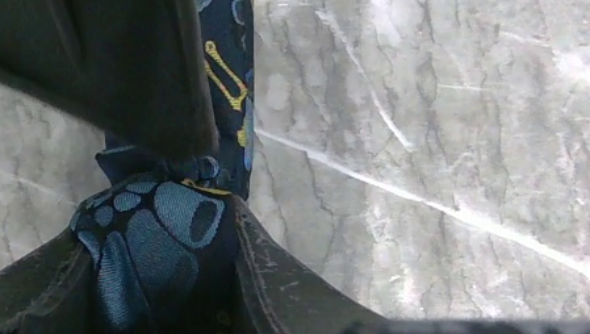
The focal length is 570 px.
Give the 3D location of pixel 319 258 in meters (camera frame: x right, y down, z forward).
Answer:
(0.006, 0.024, 0.157)

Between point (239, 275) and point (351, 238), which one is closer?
point (239, 275)

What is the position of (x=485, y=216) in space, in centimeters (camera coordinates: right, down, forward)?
(5.0, 1.3, 16.4)

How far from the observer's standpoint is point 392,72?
16.5 centimetres

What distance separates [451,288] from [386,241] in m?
0.021

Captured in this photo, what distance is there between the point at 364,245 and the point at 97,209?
7.4 cm

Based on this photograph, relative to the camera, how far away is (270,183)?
15.8 centimetres

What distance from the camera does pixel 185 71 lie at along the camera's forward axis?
0.099 meters

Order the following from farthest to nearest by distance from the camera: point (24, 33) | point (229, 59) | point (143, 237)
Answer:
point (229, 59)
point (143, 237)
point (24, 33)

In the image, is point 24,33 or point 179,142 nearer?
point 24,33

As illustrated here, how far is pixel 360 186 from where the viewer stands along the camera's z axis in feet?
0.528

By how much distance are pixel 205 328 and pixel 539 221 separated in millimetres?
99

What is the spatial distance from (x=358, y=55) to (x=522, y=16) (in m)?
0.048

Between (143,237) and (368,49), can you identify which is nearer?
(143,237)

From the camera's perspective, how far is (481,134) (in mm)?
167

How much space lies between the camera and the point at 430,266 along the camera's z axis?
0.161 m

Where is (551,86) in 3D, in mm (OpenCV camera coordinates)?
(70, -23, 171)

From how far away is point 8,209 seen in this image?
0.484 ft

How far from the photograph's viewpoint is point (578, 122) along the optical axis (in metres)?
0.170

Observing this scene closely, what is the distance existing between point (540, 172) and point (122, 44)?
124mm

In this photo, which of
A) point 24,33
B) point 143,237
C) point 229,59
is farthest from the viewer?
point 229,59

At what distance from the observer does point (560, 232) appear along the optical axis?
0.167 meters

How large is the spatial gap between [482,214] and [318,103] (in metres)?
0.053
